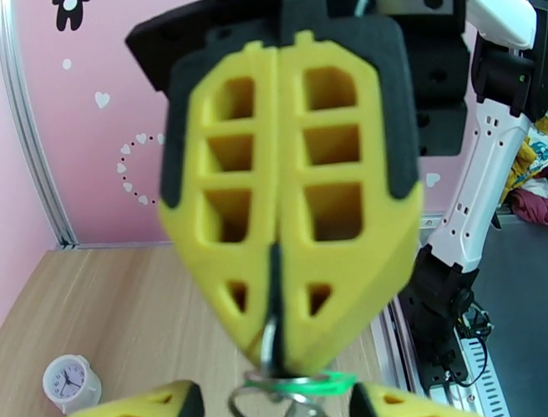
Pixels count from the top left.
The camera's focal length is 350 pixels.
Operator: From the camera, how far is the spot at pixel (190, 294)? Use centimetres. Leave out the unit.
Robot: 56.7
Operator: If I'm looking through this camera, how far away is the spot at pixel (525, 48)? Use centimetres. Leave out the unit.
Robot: 24.4
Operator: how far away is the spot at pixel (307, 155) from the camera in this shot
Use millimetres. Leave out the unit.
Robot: 64
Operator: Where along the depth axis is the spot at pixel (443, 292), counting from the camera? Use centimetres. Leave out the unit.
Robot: 36.6
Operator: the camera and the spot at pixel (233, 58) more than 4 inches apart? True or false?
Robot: false
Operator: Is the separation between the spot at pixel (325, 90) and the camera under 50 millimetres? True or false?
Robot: false
